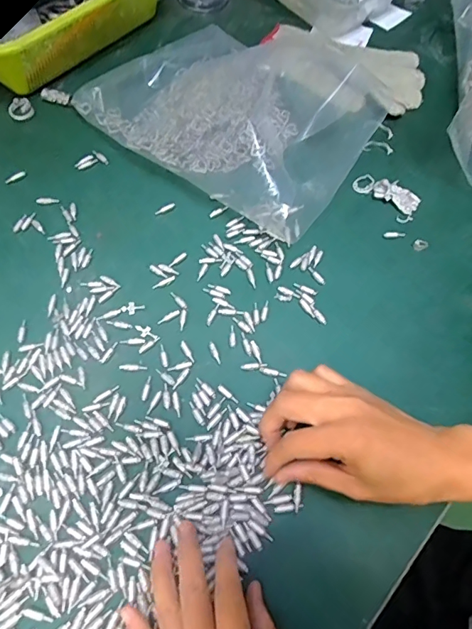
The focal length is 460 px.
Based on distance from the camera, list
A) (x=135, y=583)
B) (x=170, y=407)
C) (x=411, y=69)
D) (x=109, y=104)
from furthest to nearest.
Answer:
(x=411, y=69), (x=109, y=104), (x=170, y=407), (x=135, y=583)

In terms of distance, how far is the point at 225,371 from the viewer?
1.175 ft

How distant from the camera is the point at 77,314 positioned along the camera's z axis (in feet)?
1.24

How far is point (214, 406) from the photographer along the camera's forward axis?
34.4 centimetres

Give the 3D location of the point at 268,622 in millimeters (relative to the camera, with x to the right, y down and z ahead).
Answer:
(19, 179, 264)

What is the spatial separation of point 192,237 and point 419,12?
0.50 m

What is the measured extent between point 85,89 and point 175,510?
1.455 ft

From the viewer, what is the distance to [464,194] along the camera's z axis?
17.81 inches

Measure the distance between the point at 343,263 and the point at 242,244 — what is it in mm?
93

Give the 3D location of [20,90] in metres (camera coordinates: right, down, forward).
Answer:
(-0.236, -0.246, 0.500)

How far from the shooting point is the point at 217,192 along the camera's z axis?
0.44 metres

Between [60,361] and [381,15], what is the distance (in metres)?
0.61

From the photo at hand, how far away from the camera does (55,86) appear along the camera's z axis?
51.7cm

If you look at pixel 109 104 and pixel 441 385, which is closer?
pixel 441 385

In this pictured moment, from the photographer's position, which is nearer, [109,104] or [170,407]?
[170,407]

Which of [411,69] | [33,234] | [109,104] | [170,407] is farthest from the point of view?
[411,69]

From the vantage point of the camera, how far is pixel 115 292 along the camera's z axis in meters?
0.39

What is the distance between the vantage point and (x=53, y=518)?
30.5 centimetres

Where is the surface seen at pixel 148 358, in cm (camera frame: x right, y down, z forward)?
(-7.0, 3.5, 36.2)

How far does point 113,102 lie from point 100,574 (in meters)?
0.45

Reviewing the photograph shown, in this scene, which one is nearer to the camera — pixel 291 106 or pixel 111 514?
pixel 111 514

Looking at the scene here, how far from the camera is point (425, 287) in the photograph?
1.295 feet

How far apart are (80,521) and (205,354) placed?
14.6 centimetres
